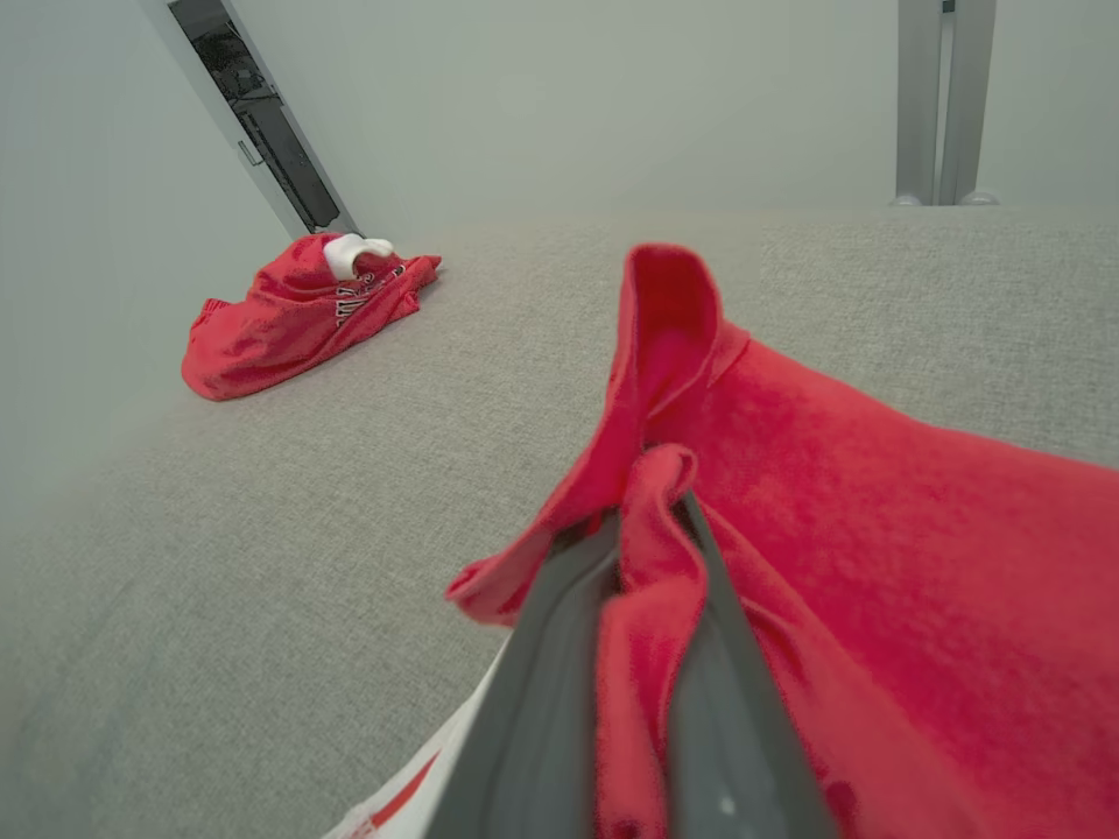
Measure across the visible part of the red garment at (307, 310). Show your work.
Physical size ≈ 6.7 cm
Endpoints: (279, 256), (332, 356)
Size in pixels = √((332 − 279)² + (356 − 256)²) = 113 px
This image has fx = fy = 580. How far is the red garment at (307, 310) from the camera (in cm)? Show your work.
Distance = focal length × physical size / size in pixels = 580 × 6.7 / 113 = 34.4 cm
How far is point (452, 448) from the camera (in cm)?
26.7
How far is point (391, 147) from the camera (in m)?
0.953
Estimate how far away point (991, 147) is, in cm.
55.1
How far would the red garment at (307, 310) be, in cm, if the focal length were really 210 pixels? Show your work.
Distance = focal length × physical size / size in pixels = 210 × 6.7 / 113 = 12.5 cm
